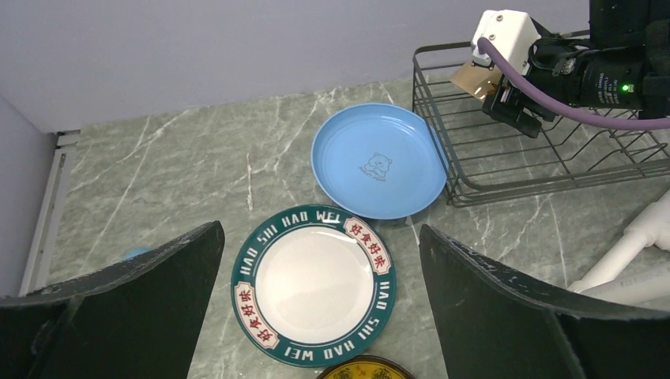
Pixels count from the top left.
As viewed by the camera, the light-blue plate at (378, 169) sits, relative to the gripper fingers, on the right.
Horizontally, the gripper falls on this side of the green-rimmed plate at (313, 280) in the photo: right
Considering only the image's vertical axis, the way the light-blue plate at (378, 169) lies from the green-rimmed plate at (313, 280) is up.
